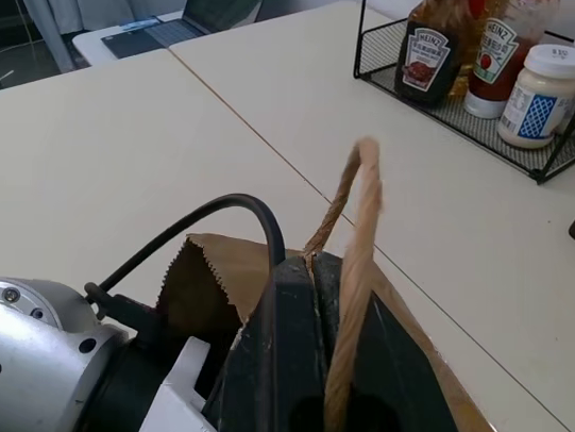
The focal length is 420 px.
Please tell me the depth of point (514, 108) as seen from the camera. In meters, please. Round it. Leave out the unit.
0.47
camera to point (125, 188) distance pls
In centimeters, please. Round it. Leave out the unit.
43
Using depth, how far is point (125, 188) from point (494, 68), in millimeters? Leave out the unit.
434
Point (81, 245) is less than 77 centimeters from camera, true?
Yes.
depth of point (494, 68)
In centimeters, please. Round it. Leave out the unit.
50
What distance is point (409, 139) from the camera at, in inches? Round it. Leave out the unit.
20
